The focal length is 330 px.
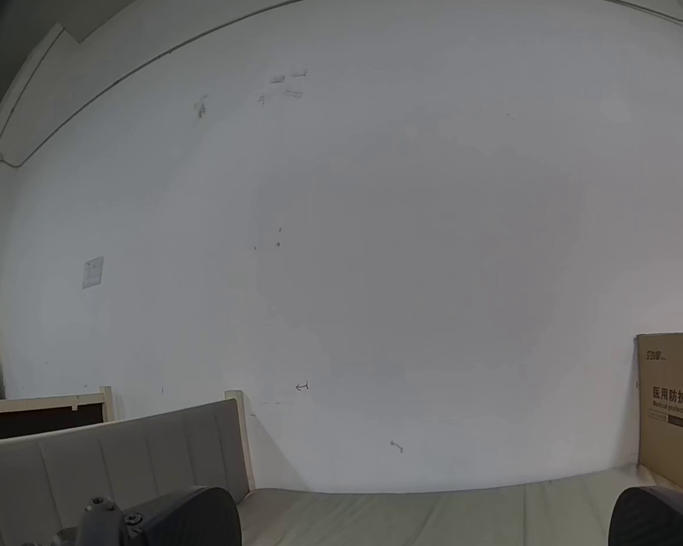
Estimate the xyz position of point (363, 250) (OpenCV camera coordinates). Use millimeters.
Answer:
(77, -84, 1221)

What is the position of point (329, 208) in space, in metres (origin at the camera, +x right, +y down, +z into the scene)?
(-0.051, -0.254, 1.301)

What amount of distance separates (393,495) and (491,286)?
2.658 ft

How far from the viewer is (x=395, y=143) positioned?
1.29m

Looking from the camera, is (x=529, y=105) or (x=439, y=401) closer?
(x=439, y=401)

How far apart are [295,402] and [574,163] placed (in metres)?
1.44

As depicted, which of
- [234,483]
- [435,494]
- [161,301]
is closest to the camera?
[435,494]

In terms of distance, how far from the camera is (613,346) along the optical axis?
0.88 meters

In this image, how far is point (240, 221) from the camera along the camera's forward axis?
1.41 metres

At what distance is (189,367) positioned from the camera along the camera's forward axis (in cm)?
133.2

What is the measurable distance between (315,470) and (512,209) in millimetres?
1218

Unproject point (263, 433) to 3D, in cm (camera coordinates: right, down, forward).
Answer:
(-32.8, 60.0, 117.5)

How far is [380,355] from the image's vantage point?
1.12 metres

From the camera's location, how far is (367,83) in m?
1.42

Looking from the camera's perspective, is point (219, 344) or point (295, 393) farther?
point (219, 344)

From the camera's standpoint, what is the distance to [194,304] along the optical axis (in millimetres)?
1391

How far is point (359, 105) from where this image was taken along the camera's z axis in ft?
4.56

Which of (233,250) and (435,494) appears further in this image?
(233,250)

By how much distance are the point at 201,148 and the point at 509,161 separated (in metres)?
1.46

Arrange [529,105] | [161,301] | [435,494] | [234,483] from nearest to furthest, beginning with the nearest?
[435,494]
[234,483]
[529,105]
[161,301]

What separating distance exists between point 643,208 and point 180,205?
2.07 metres

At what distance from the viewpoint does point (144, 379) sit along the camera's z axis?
1398mm

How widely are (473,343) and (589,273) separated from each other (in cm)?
51.5
